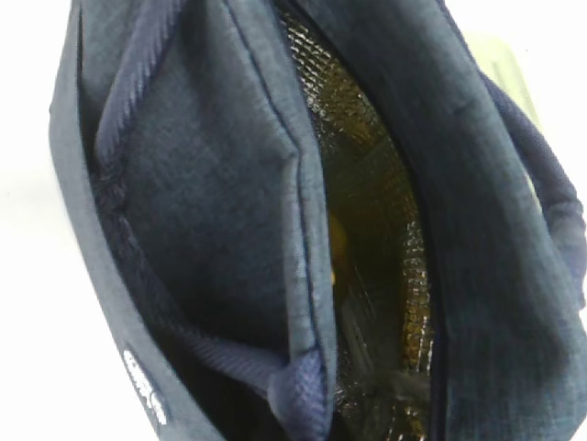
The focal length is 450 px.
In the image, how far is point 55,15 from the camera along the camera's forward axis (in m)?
0.311

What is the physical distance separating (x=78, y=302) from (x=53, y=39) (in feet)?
0.577

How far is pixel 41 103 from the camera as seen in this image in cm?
29.7

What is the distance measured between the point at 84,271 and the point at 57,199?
49 millimetres

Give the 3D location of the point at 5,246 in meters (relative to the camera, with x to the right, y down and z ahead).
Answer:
(-0.174, 0.024, 0.275)

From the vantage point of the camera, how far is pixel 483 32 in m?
0.407

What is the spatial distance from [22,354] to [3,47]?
0.195 metres

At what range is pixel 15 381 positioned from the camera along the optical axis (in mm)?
263

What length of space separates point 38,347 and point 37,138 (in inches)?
5.11

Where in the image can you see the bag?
(220,184)

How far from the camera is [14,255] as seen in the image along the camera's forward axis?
27.6 cm

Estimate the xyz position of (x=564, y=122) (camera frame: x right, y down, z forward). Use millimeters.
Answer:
(245, -76, 413)

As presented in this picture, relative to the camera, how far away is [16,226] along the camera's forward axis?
10.98 inches

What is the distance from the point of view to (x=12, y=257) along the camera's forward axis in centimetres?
27.5

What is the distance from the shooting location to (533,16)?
1.400 ft
